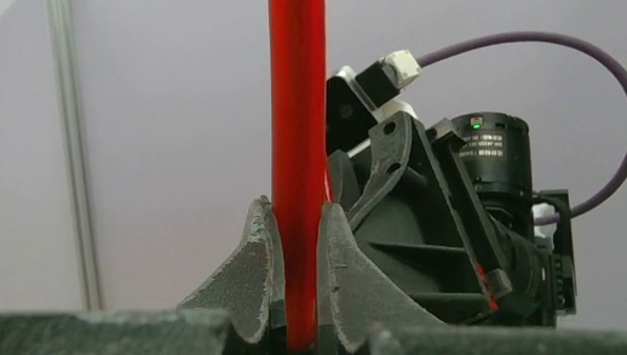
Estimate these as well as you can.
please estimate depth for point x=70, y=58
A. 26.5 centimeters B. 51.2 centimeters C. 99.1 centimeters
C
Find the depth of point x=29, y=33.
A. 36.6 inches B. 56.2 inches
A
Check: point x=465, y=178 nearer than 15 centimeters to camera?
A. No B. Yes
A
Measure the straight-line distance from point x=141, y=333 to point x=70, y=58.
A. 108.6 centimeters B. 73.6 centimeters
A
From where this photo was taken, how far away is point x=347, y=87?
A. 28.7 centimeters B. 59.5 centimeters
A
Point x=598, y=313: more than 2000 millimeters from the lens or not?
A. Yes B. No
B
